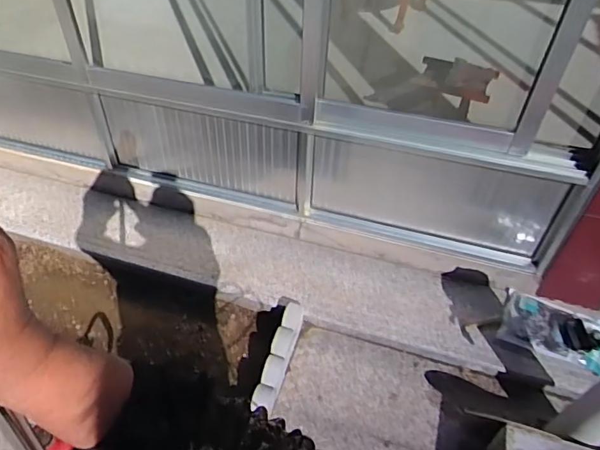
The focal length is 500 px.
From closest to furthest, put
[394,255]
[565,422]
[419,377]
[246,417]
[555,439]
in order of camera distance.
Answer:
[246,417]
[555,439]
[565,422]
[419,377]
[394,255]

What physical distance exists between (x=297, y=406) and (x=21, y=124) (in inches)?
58.31

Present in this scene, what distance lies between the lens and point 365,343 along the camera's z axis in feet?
5.271

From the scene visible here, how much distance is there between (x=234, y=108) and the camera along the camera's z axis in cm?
156.5

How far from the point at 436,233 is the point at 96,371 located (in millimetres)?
1451

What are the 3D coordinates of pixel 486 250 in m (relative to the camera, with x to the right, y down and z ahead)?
(0.582, 0.080, 1.622)

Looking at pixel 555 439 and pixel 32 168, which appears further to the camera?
pixel 32 168

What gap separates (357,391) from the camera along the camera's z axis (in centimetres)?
149.6

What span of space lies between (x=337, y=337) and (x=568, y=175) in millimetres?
792

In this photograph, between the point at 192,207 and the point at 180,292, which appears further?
the point at 192,207

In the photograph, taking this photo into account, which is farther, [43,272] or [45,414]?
[43,272]

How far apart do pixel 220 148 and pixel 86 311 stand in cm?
72.7

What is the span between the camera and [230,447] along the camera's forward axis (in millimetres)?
337

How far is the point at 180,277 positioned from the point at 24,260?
2.123 ft

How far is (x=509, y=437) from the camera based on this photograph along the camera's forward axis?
129.3 centimetres

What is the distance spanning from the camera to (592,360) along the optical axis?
57.12 inches

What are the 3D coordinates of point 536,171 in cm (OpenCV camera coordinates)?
(61.2, -14.0, 135.4)

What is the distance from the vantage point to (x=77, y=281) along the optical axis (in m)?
1.744

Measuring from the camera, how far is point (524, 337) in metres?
1.523

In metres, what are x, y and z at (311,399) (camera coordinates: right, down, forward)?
(0.031, 0.515, 1.486)

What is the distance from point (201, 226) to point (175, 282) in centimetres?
26.5

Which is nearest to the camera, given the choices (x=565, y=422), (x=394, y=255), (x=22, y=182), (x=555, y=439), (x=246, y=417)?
(x=246, y=417)

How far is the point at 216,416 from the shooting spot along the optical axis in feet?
1.118
